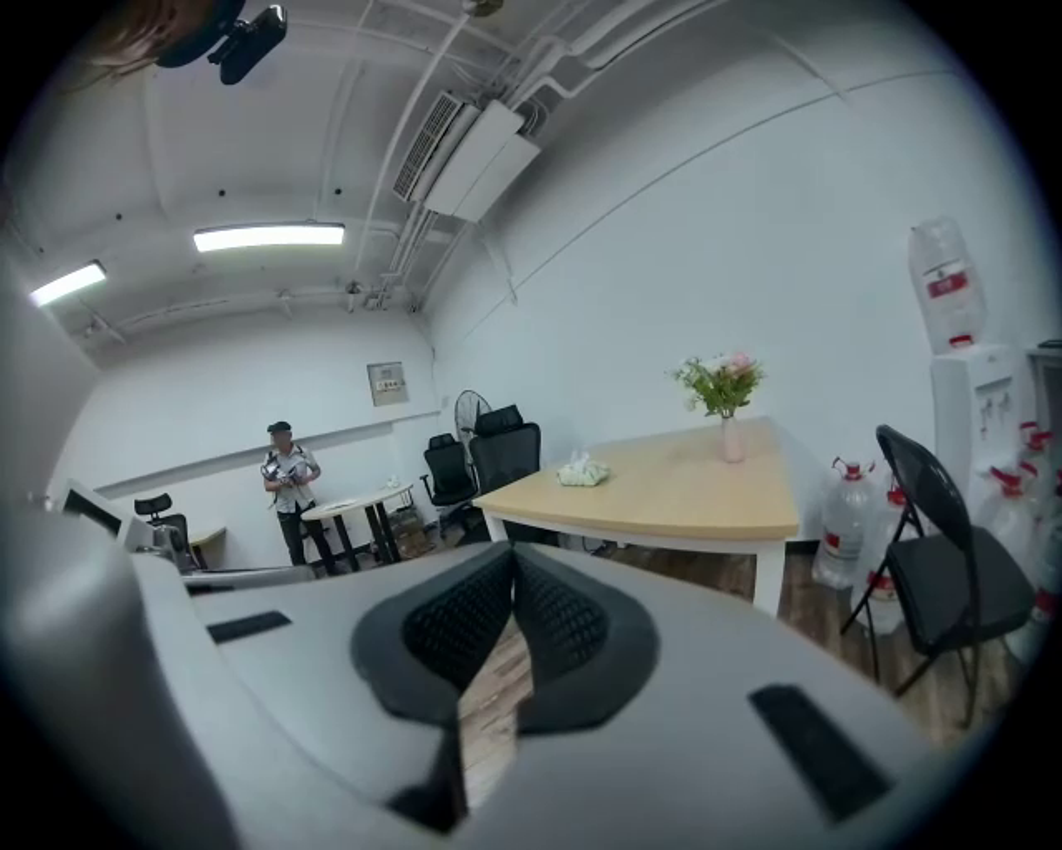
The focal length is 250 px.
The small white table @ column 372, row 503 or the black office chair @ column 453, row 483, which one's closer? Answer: Measured from the camera, the closer of the black office chair @ column 453, row 483 and the small white table @ column 372, row 503 is the small white table.
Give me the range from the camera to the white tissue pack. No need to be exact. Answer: Along the camera's viewing axis, the white tissue pack is 32 inches out.
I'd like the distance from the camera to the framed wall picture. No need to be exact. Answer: The distance between the lens and the framed wall picture is 116 inches.
